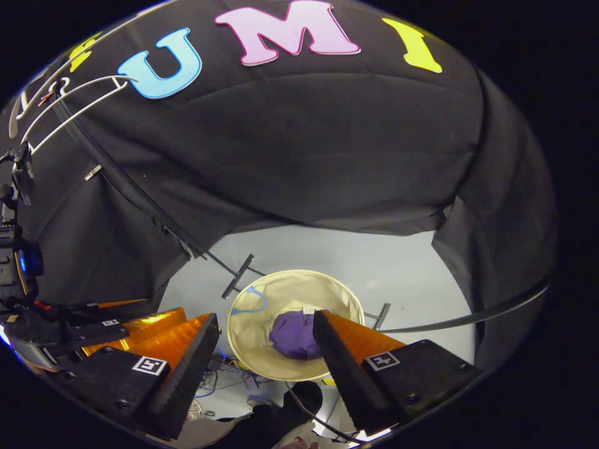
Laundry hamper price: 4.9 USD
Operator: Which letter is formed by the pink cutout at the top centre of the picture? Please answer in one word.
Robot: M
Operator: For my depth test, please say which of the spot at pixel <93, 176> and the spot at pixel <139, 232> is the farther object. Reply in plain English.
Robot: Farther: the spot at pixel <139, 232>
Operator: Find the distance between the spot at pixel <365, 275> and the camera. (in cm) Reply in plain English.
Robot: About 67.4 centimetres.
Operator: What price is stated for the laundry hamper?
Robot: The stated price of the laundry hamper is 4.9 USD.
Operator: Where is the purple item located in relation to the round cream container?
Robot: The purple item is inside the round cream container.
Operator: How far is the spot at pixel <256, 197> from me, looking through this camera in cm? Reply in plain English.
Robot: I'd estimate 85.3 centimetres.
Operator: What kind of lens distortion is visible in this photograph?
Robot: Wide-angle fisheye distortion
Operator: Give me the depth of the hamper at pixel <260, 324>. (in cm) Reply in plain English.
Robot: 54.2 centimetres from the camera.
